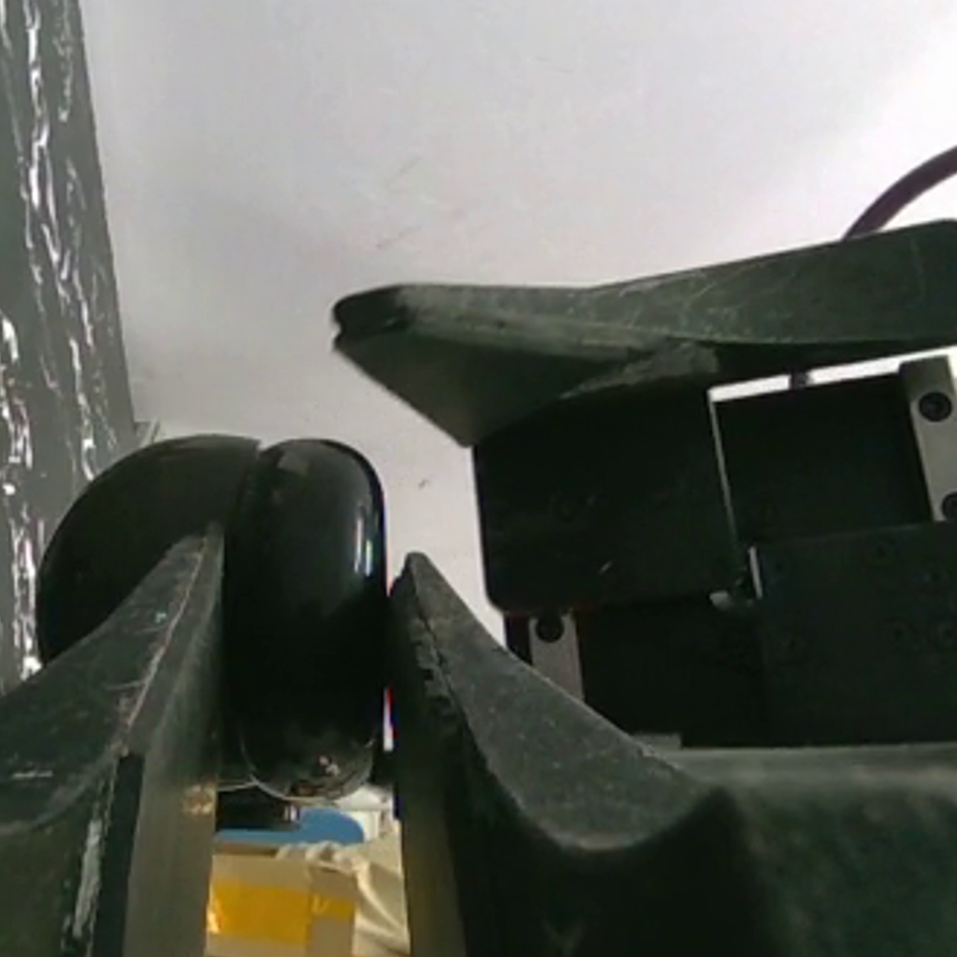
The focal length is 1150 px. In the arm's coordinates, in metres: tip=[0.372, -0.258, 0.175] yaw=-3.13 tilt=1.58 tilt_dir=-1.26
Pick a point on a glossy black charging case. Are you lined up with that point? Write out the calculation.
Glossy black charging case: pixel (306, 589)
Going straight down, the gripper lands: left of the image
Error right in the image: about -0.007 m (measured in the arm's xy plane; from this camera angle, the point appears right of the landing spot)
Error up in the image: about -0.012 m
Image right, in the arm's axes = (cos(yaw), sin(yaw)) = (cos(-3.13), sin(-3.13)) = (-1.000, -0.012)
Image up, in the arm's axes = (-sin(yaw), cos(yaw)) = (0.012, -1.000)
Move = error right * image right + error up * image up = -0.007 * (-1.000, -0.012) + (-0.012) * (0.012, -1.000) = (0.007, 0.012) m
Target = tip + move = (0.372, -0.258) + (0.007, 0.012) = (0.379, -0.246) m
Distance to move = sqrt(0.007^2 + 0.012^2) = 0.014 m
Lined up (within 0.02 m)? 0.014 < 0.02, so yes
